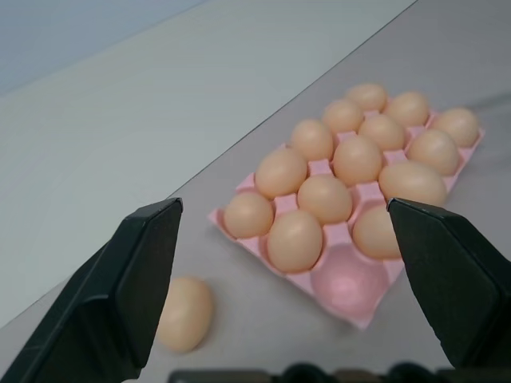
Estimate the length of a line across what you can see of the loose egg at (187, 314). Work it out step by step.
Real span ~ 4.6 cm
Opposite edges: (177, 352), (197, 278)
Span in the image = sqrt((197 - 177)**2 + (352 - 278)**2) = 77 px
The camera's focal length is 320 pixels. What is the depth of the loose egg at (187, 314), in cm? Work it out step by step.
Depth = focal length * real span / span in the image = 320 * 4.6 / 77 = 19.1 cm
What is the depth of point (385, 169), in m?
0.244
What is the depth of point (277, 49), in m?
0.482
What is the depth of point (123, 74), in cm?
48.3
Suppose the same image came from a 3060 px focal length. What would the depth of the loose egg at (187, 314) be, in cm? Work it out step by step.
Depth = focal length * real span / span in the image = 3060 * 4.6 / 77 = 182.8 cm
